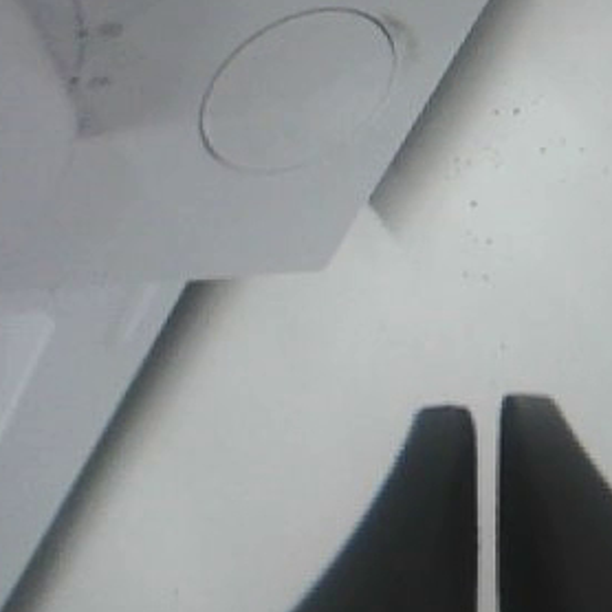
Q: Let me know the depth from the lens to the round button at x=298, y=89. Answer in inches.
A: 7
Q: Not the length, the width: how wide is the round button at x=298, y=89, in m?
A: 0.03
